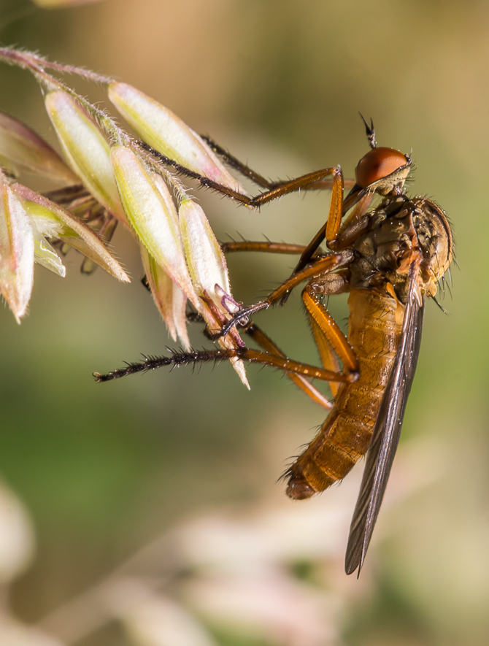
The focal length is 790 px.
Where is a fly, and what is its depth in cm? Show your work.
Pixel: (376, 322)
Edge pixels: (347, 570), (365, 121)
Apparent size = √((365 − 347)² + (570 − 121)²) = 449 px
True size ≈ 1.2 cm
Depth = focal length × true size / apparent size = 790 × 1.2 / 449 = 2.1 cm
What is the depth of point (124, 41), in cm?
2.9
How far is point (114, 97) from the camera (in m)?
0.018
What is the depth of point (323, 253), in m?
0.021
